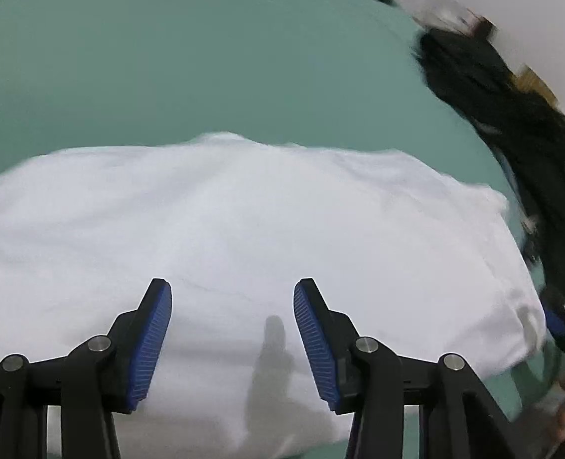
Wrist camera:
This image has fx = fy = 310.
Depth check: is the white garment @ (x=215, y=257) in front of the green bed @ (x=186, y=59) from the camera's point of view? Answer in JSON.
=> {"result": true}
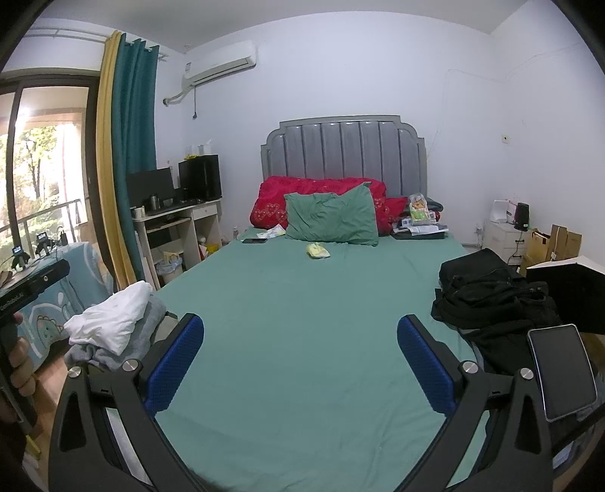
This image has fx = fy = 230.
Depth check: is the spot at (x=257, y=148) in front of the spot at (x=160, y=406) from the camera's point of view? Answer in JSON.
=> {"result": false}
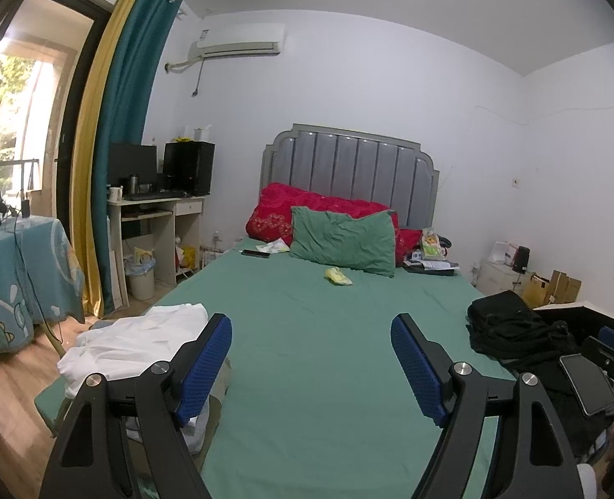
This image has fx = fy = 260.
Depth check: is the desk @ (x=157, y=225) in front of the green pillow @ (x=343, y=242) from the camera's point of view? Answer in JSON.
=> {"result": false}
